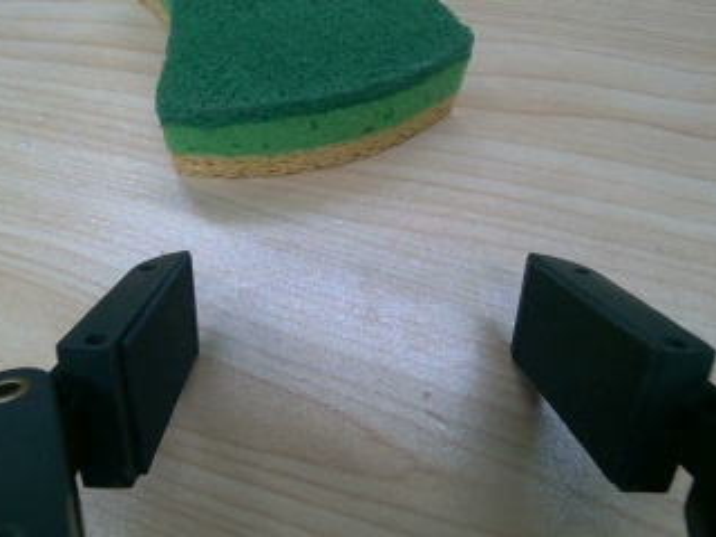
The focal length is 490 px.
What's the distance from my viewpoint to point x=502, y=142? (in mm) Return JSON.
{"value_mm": 142}
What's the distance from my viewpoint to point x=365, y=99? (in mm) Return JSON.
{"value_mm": 115}
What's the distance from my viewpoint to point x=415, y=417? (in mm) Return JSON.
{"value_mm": 104}
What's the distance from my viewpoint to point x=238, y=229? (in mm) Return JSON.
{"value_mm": 121}
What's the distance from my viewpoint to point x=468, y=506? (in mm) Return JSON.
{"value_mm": 97}
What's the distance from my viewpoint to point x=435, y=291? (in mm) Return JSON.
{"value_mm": 118}
